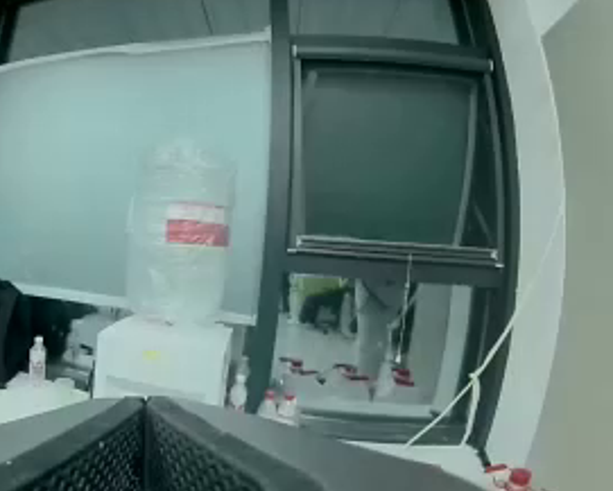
Operator: What is the depth value of pixel (254,229)?
Robot: 136 cm, roughly.
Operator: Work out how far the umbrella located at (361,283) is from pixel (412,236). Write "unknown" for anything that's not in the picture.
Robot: unknown
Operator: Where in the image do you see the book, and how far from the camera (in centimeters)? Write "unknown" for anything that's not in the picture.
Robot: unknown
Operator: For the log: distance between pixel (252,374) and pixel (118,145)?
Robot: It's about 111 cm.
